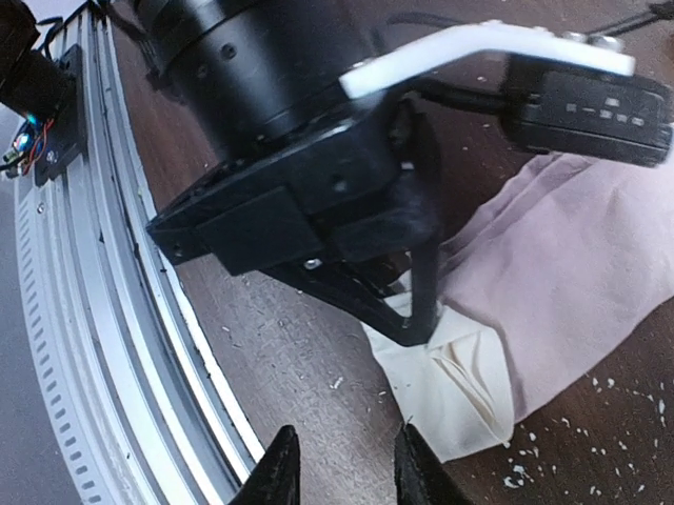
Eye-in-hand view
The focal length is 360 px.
Is the distance from the camera to the spot at (234, 456) greater than the distance to the spot at (164, 288)?
Answer:
no
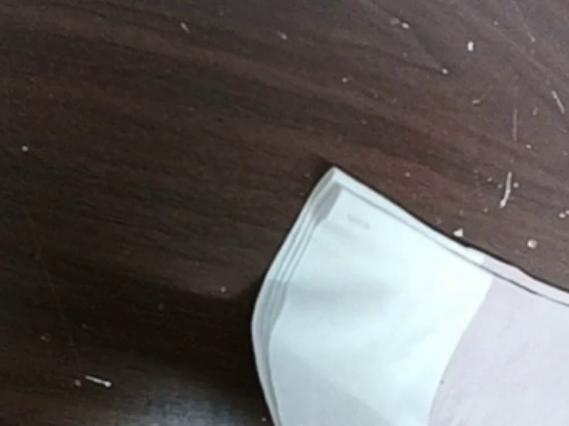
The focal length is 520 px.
Is the distance from the camera to the spot at (367, 355) greater than the distance to the spot at (127, 56)?
Answer:
yes
